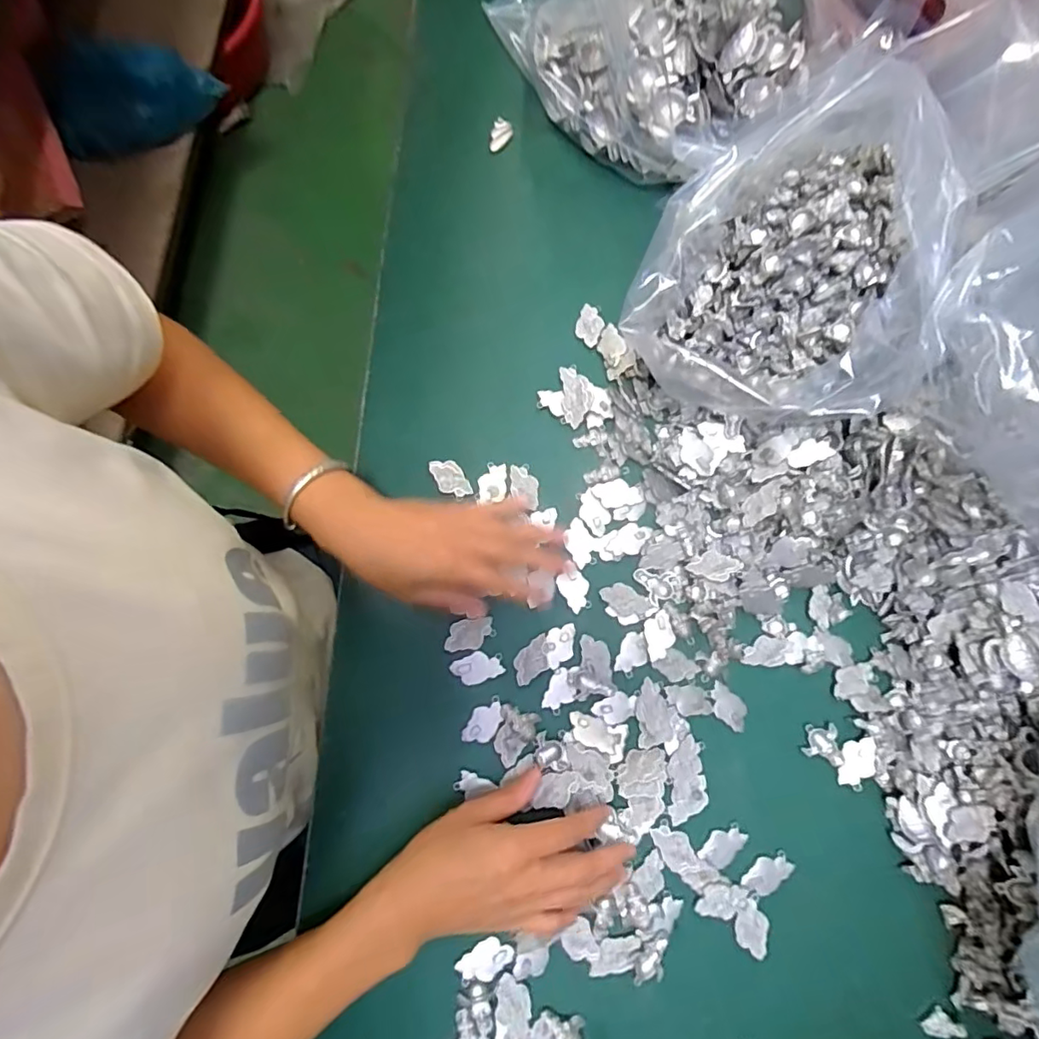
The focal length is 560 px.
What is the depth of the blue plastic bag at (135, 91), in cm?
103.2
